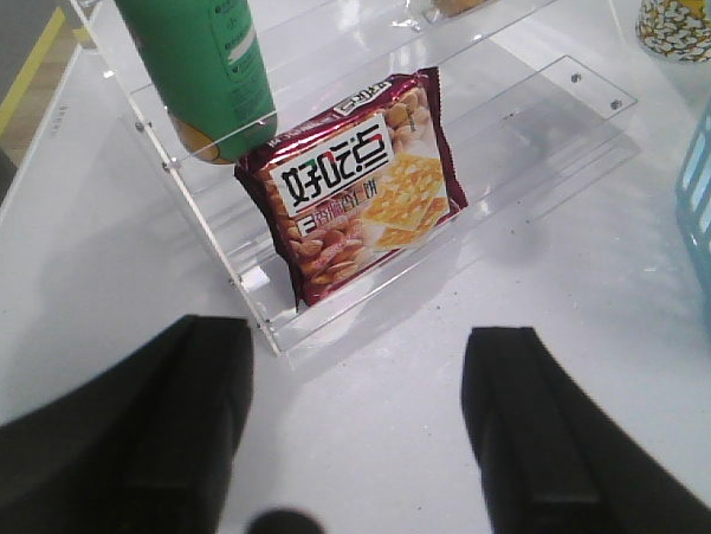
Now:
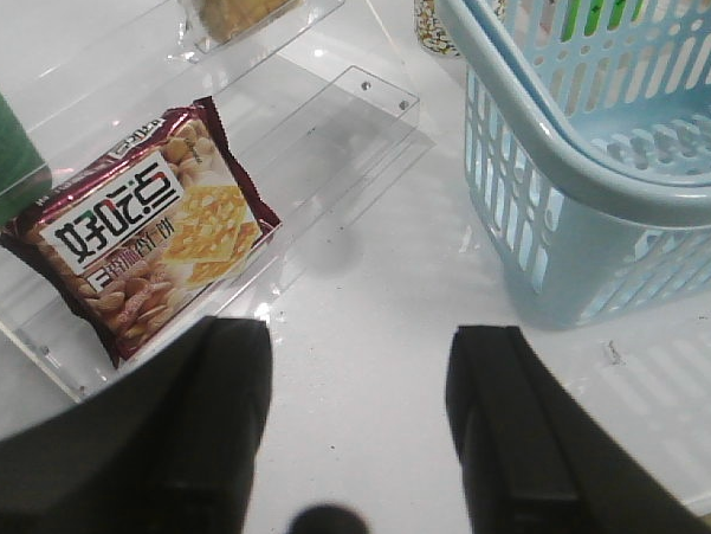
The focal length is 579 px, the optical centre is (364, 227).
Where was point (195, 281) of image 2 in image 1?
[382, 244]
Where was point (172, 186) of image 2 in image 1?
[385, 149]
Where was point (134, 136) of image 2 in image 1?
[359, 96]
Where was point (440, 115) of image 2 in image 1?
[653, 122]
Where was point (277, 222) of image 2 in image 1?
[464, 202]
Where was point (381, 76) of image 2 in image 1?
[597, 70]
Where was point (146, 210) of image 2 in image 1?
[358, 168]
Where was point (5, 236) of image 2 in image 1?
[239, 169]
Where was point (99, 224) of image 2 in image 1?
[318, 174]
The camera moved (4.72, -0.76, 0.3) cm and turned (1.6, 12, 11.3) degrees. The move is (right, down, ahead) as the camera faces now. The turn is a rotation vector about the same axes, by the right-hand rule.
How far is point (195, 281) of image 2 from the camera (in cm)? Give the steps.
Match in image 1: (382, 244)
Lens distortion: small
With the camera's turn undone = (382, 244) rotated by (-1.6, -12, -11.3) degrees = (265, 269)
Disparity in x = 265 - 195 = 70 px
Pixels from centre = 265 - 364 = -99 px
Depth = (focal length * move right - pixels from centre * move ahead) / disparity = (579 * 4.72 - (-99) * 0.3) / 70 = (2732.88 - (-29.7)) / 70 = 2762.58 / 70 = 39.5 cm
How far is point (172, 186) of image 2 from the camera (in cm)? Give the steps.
Match in image 1: (385, 149)
Lens distortion: small
With the camera's turn undone = (385, 149) rotated by (-1.6, -12, -11.3) degrees = (249, 174)
Disparity in x = 249 - 172 = 77 px
Pixels from centre = 249 - 364 = -115 px
Depth = (focal length * move right - pixels from centre * move ahead) / disparity = (579 * 4.72 - (-115) * 0.3) / 77 = (2732.88 - (-34.5)) / 77 = 2767.38 / 77 = 35.9 cm
